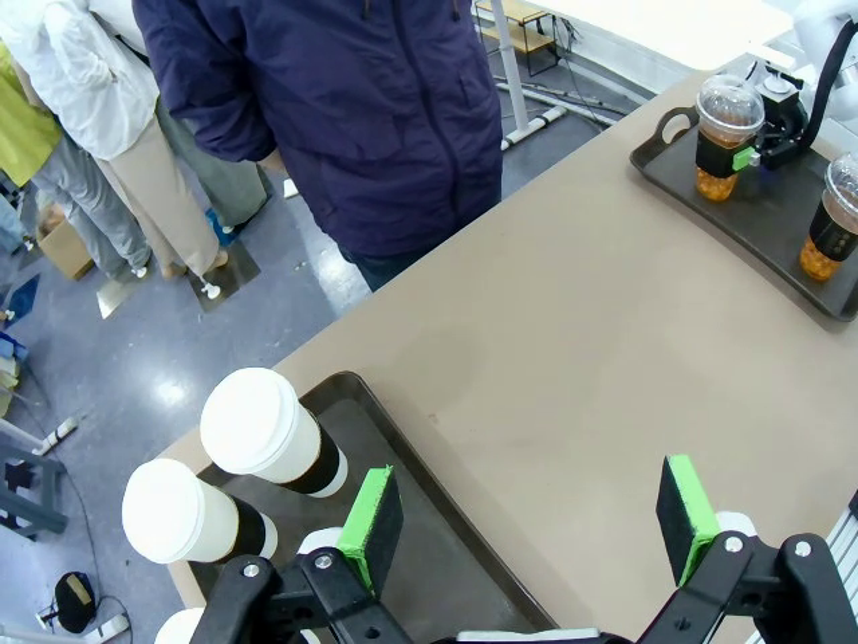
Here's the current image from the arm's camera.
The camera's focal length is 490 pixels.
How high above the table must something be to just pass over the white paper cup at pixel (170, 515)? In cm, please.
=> 17.2 cm
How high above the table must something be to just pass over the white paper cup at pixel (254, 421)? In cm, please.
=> 15.9 cm
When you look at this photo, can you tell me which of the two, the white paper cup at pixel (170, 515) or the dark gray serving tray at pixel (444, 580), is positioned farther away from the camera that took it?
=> the dark gray serving tray
